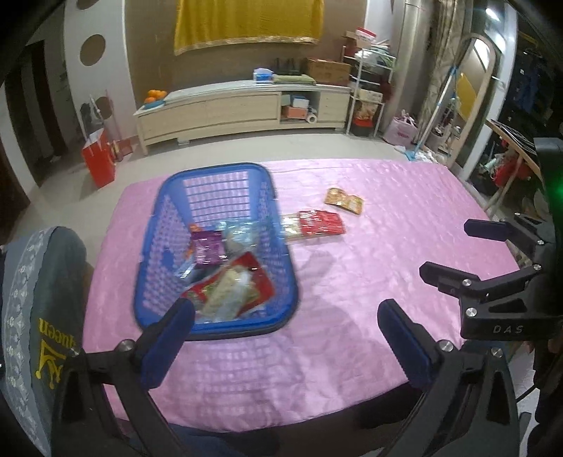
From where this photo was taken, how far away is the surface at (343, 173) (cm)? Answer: 57.3 cm
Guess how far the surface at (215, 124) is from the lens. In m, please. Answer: 1.453 m
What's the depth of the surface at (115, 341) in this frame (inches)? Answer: 10.0 in
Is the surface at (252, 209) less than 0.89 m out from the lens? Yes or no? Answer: Yes
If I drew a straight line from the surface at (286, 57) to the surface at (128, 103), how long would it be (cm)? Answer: 147.7 cm
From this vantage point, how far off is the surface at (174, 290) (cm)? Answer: 29.0 cm
